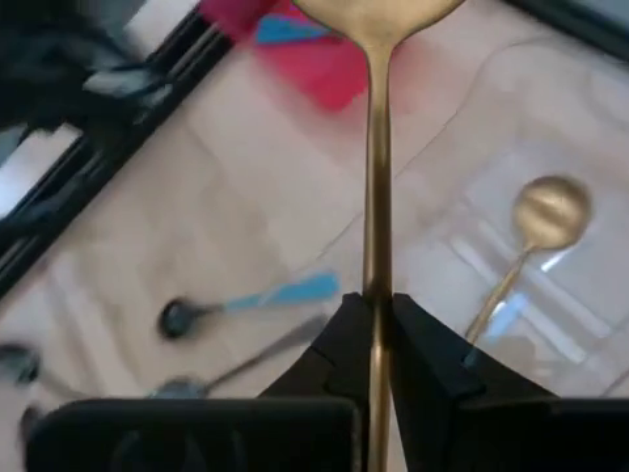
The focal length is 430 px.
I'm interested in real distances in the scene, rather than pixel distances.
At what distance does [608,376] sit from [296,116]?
0.340 metres

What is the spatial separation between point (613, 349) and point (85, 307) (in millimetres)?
499

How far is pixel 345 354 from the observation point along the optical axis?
0.232 ft

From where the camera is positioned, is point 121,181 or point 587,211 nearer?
point 587,211

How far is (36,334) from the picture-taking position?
50.1 centimetres

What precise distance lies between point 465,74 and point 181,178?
1.011 ft

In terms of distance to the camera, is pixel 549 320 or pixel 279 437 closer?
pixel 279 437

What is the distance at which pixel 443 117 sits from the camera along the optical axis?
1.181 ft

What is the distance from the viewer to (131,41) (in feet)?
1.854

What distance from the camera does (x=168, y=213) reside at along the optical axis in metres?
0.465

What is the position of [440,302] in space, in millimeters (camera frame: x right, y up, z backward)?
(98, -51, -322)

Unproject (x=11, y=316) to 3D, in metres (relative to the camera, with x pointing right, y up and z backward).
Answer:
(-0.371, -0.099, -0.529)

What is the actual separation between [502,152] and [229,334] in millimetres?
284

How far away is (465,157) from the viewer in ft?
1.124

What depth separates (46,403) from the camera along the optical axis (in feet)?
1.531

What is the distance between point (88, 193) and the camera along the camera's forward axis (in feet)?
1.685

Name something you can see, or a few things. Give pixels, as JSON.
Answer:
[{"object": "bowl", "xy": [379, 11]}, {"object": "gold spoon", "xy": [374, 156]}]

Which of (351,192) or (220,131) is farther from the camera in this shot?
(220,131)
